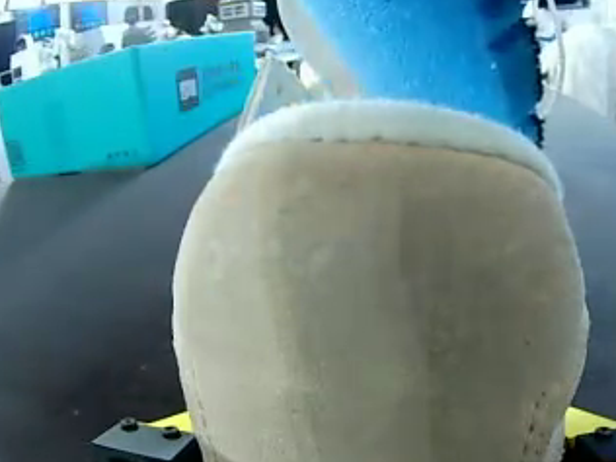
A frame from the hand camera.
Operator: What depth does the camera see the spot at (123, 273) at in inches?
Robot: approx. 10.0 inches
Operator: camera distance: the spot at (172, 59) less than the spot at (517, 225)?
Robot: no
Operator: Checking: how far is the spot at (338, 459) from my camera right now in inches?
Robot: approx. 2.1 inches
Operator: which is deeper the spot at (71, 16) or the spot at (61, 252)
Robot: the spot at (71, 16)
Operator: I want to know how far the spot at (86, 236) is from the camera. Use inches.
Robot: approx. 12.2 inches
